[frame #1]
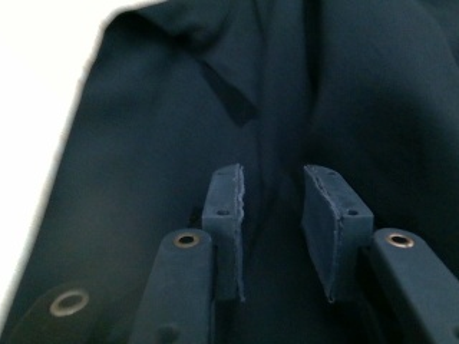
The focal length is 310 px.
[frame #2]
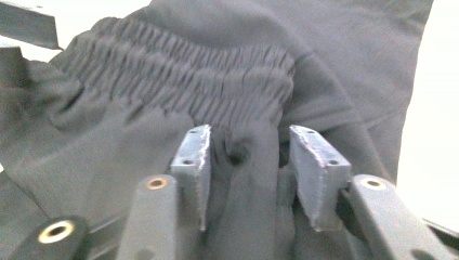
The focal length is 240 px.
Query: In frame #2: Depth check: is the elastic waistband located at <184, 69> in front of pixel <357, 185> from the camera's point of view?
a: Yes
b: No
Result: b
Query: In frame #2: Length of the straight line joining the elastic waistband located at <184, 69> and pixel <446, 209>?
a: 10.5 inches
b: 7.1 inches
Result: b
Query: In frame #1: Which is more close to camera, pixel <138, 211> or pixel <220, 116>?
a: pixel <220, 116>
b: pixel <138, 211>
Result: b
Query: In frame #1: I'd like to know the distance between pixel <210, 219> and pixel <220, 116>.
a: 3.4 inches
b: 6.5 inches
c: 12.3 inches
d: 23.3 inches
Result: a
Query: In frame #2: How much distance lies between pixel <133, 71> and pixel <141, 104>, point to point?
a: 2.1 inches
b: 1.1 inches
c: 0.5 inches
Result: b
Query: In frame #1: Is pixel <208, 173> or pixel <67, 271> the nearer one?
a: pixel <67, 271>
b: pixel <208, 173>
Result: a
